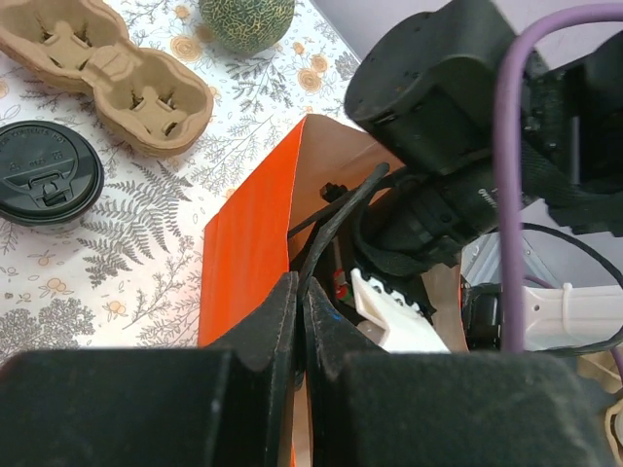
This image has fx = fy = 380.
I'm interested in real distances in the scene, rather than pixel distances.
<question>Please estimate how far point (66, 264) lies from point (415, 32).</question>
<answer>14.9 inches</answer>
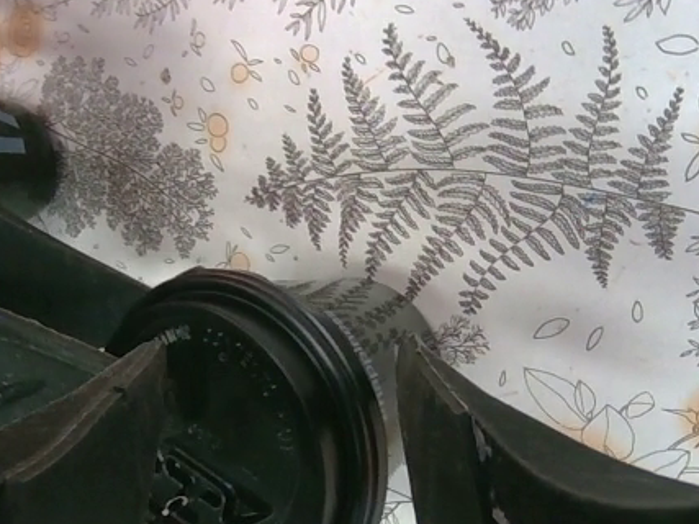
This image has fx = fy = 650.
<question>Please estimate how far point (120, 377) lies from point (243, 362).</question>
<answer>1.4 inches</answer>
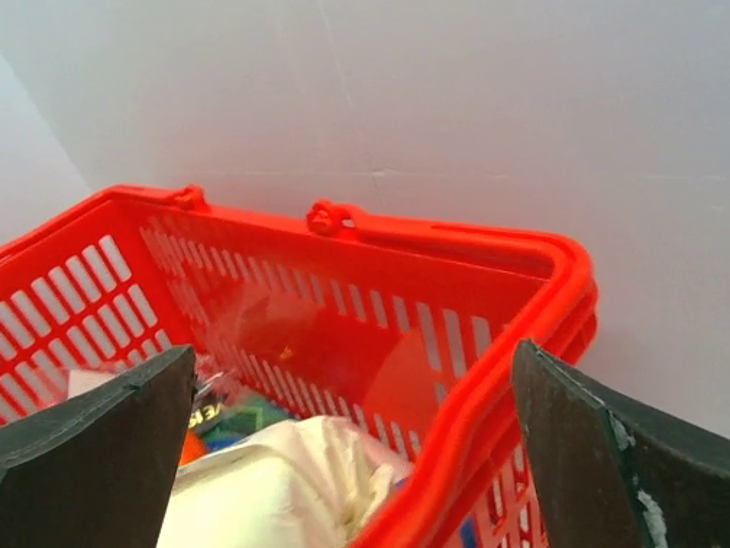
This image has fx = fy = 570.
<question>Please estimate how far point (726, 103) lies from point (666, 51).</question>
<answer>1.1 inches</answer>
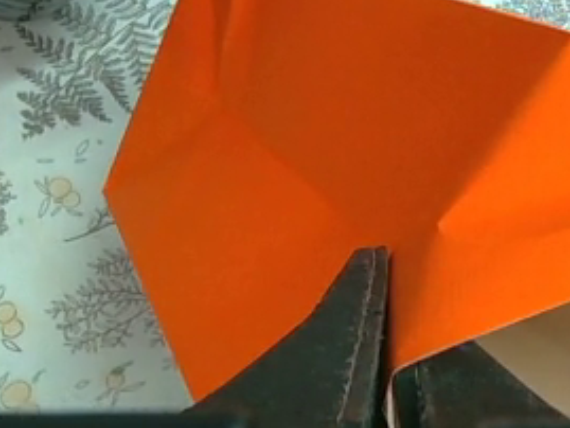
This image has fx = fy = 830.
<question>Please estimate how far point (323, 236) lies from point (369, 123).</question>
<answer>1.0 inches</answer>
